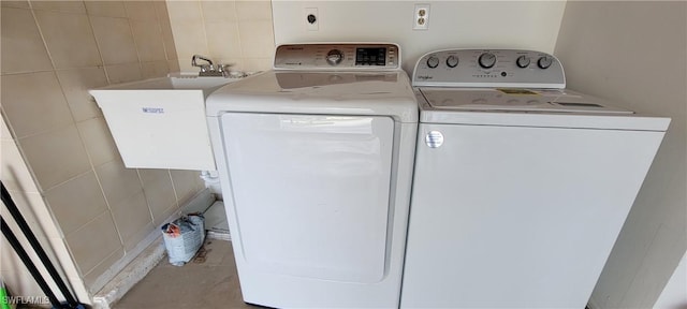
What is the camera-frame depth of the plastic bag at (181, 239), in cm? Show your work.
Opposite edges: (183, 215), (183, 265)
Physical size parallel to the image plane ≈ 25.9 cm
Size in pixels = 265 - 215 = 50 px
Focal length ≈ 290 px
Distance = focal length * physical size / size in pixels = 290 * 25.9 / 50 = 150.2 cm
